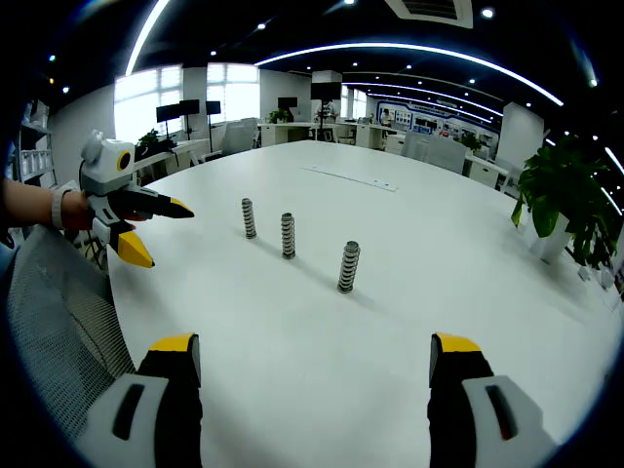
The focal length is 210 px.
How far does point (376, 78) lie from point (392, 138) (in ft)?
14.933

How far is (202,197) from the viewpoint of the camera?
0.426 metres

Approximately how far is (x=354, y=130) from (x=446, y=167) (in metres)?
5.352

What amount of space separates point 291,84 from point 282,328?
6605 mm

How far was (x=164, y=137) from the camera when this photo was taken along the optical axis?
10.382 feet

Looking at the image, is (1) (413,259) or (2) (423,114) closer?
(1) (413,259)

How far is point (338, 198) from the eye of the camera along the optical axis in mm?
423

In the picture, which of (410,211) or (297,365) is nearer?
(297,365)

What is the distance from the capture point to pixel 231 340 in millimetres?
158

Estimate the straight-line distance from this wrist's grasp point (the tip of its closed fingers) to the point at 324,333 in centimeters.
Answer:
5.1

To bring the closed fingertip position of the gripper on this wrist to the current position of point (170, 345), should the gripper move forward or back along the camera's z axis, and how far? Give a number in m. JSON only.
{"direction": "back", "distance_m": 0.061}

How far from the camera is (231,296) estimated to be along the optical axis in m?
0.200

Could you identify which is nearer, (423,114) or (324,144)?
(324,144)

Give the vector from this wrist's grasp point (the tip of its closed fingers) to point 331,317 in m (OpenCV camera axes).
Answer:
(0.011, 0.012, 0.061)

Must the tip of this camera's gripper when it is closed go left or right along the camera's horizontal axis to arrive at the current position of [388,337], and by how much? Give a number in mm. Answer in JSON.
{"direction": "right", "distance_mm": 63}

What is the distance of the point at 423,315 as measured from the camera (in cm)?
18.4

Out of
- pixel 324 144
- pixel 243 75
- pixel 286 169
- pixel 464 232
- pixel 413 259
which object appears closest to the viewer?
pixel 413 259

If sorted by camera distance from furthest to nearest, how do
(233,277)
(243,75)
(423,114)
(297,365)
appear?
(423,114), (243,75), (233,277), (297,365)

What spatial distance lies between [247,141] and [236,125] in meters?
0.395

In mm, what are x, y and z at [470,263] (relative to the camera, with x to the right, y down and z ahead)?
(241, 36, 252)

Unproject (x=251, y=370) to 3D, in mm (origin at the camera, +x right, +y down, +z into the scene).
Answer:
(-53, 107, 136)

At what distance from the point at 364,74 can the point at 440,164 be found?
19.774 feet

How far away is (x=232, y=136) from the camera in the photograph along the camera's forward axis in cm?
240.4

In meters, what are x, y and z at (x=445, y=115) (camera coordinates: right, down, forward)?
(4.552, -4.412, 5.127)

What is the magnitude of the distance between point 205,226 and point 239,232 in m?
0.074

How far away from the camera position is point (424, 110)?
17.993 feet

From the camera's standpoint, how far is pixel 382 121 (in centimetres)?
631.9
